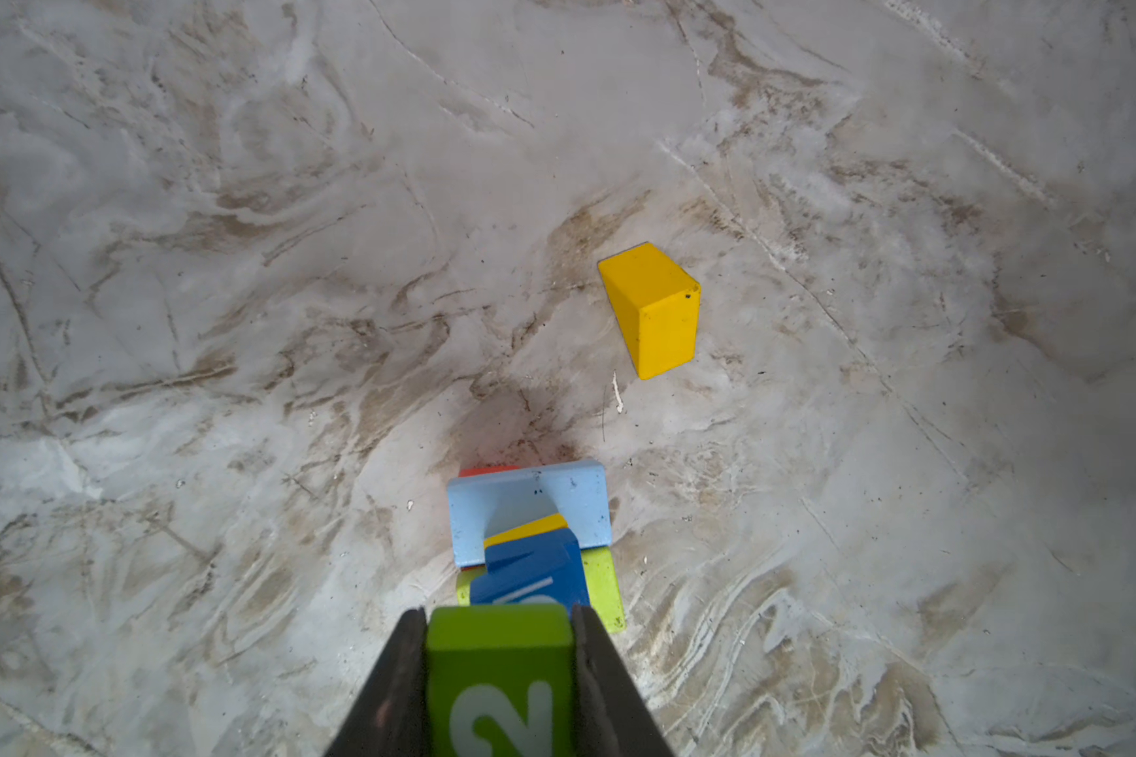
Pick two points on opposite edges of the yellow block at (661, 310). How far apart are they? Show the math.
True size ≈ 5.7 cm
Edges: (637, 246), (681, 363)
Apparent size = √((681 - 637)² + (363 - 246)²) = 125 px
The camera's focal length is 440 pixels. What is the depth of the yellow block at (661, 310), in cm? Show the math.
Depth = focal length · true size / apparent size = 440 · 5.7 / 125 = 20.1 cm
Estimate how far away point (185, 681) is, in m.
0.200
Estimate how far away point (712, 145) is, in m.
0.222
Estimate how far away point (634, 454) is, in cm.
21.6
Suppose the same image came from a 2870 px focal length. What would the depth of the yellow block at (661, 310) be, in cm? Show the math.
Depth = focal length · true size / apparent size = 2870 · 5.7 / 125 = 130.9 cm
